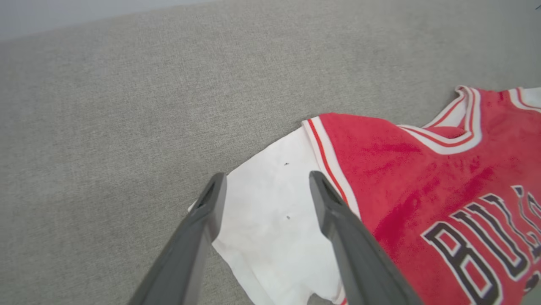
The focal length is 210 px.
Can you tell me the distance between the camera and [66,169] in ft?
0.563

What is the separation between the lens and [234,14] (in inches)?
9.75

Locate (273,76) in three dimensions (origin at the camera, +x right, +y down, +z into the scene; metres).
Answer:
(0.004, -0.075, 0.219)

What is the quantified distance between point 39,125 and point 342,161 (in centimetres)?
28.5

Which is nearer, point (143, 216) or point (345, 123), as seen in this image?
point (143, 216)

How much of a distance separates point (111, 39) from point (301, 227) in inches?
10.87

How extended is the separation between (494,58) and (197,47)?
41.0cm

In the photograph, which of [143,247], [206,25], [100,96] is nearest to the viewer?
[143,247]

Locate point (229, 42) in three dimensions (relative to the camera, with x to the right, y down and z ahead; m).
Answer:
(-0.045, -0.116, 0.230)

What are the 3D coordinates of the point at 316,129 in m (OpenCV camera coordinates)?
(0.045, -0.016, 0.199)

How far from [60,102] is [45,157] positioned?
5.5 centimetres

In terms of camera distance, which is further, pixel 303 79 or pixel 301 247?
pixel 303 79

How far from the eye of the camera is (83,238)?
15.7 centimetres

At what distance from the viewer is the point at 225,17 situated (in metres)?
0.245

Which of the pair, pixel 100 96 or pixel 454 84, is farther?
pixel 454 84

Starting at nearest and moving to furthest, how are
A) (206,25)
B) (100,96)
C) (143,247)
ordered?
1. (143,247)
2. (100,96)
3. (206,25)

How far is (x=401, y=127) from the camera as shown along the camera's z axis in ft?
0.696

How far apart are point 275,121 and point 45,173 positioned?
0.680 feet

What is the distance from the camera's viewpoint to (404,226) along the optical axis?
0.603 ft

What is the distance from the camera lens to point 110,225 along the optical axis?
6.38 inches

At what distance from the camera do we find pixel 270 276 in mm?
166

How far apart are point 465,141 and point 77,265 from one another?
14.89 inches

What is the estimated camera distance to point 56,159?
17.3 cm
